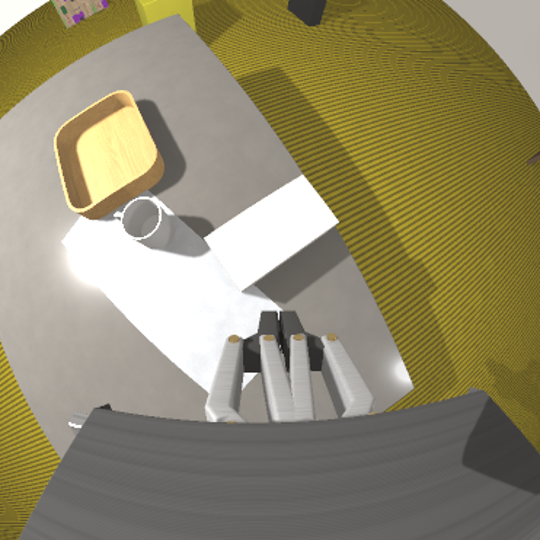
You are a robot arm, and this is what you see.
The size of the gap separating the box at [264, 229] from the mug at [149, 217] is 81 mm.
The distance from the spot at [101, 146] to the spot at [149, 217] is 259 mm.
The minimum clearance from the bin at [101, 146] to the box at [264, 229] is 196 mm.
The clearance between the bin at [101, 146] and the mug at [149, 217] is 47 mm.
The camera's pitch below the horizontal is 82°.
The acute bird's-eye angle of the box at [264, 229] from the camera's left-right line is 36°.
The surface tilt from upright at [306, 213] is 90°.
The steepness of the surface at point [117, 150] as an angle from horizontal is 0°.
